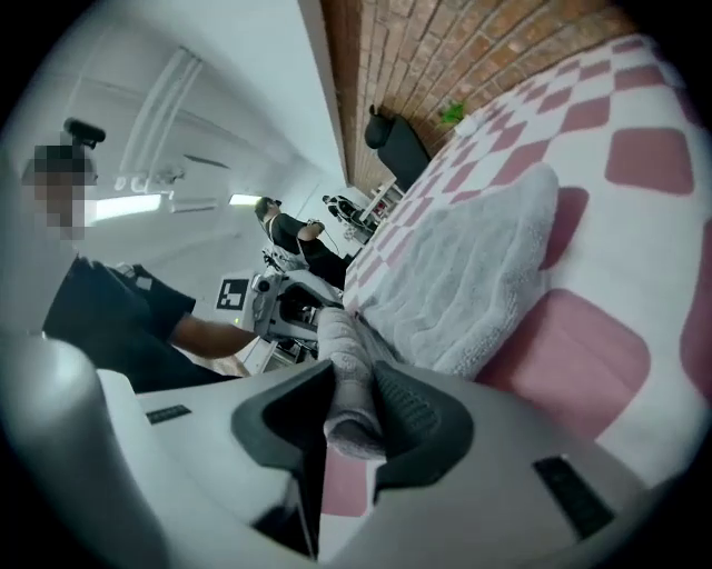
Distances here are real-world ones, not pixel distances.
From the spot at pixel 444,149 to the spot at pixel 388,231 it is 38.5 centimeters.
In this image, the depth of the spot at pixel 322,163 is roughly 281.6 centimeters.
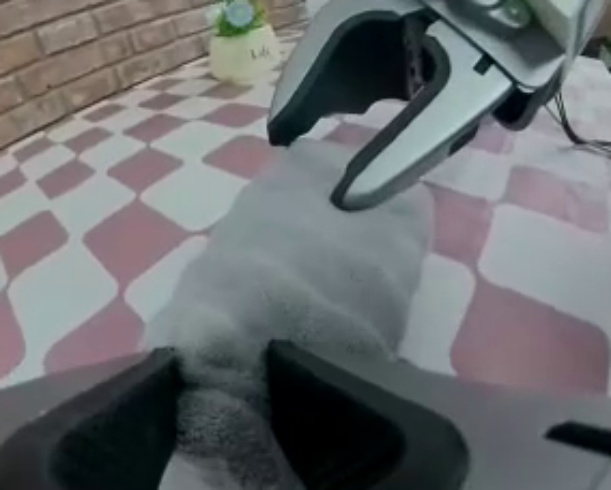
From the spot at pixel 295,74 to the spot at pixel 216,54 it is 40.4 centimeters.
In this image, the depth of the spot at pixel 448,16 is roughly 13.4 centimeters.
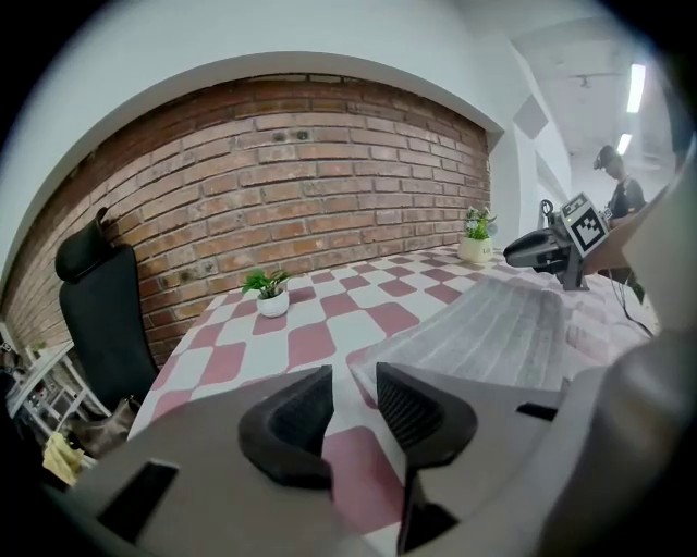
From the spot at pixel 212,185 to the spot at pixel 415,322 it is 62.6 centimeters.
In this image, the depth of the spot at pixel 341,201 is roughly 51.2 centimeters.
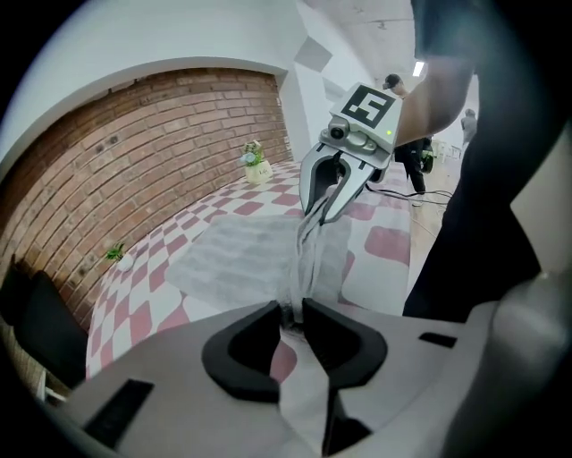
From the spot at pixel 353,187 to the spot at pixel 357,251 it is 8.6 centimeters.
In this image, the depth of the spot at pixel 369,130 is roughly 12.1 centimeters.
